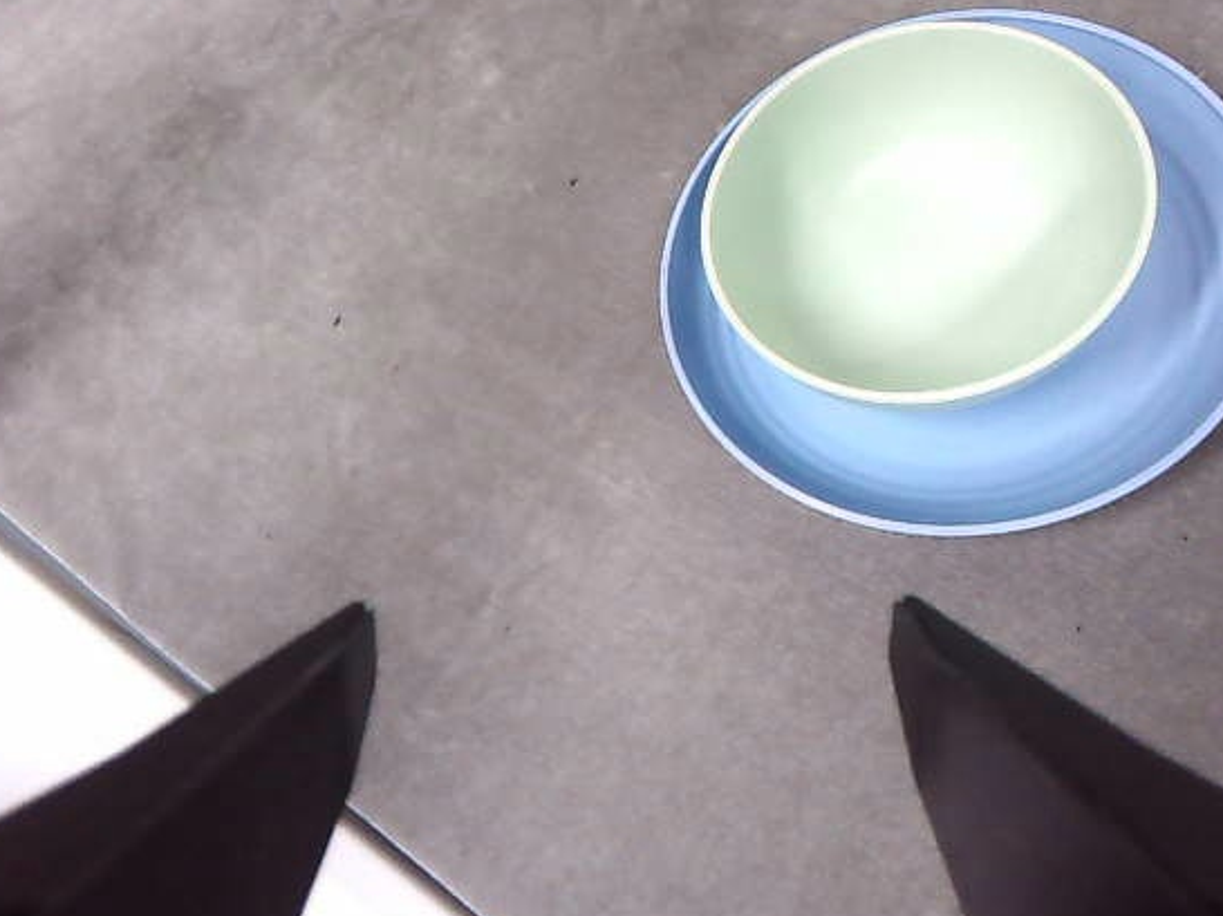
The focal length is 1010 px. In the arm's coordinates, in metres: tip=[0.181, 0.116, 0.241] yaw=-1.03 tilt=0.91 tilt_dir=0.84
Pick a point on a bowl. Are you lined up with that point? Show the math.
Bowl: pixel (926, 207)
Where the gripper would land, going straight down: (890, 806)
Offset right in the picture ≈ 0.038 m
Offset up in the picture ≈ 0.209 m
Picture right, in the arm's axes = (cos(yaw), sin(yaw)) = (cos(-1.03), sin(-1.03)) = (0.515, -0.857)
Picture up, in the arm's axes = (-sin(yaw), cos(yaw)) = (0.857, 0.515)
Move = offset right × picture right + offset up × picture up = 0.038 × (0.515, -0.857) + 0.209 × (0.857, 0.515) = (0.199, 0.075) m
Target = tip + move = (0.181, 0.116) + (0.199, 0.075) = (0.380, 0.191) m
Length of the move = √(0.199² + 0.075²) = 0.213 m
Lined up (within 0.02 m)? 0.213 ≥ 0.02, so no
